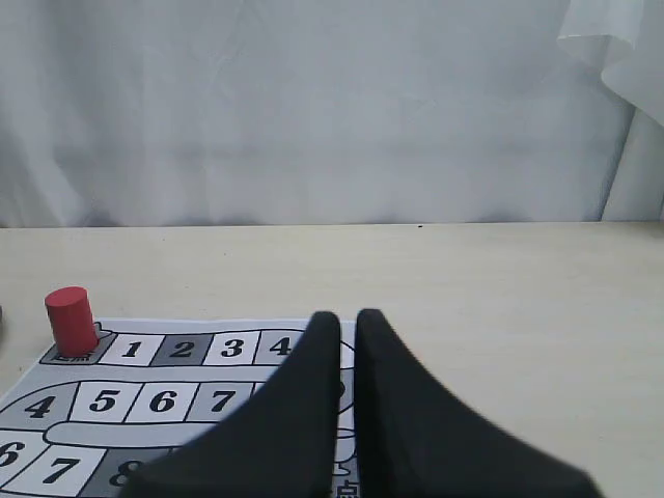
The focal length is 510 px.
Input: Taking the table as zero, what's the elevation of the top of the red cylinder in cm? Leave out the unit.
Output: 5.5
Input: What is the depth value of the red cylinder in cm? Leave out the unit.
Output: 45.6
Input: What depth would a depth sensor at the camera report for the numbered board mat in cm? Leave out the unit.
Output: 39.4
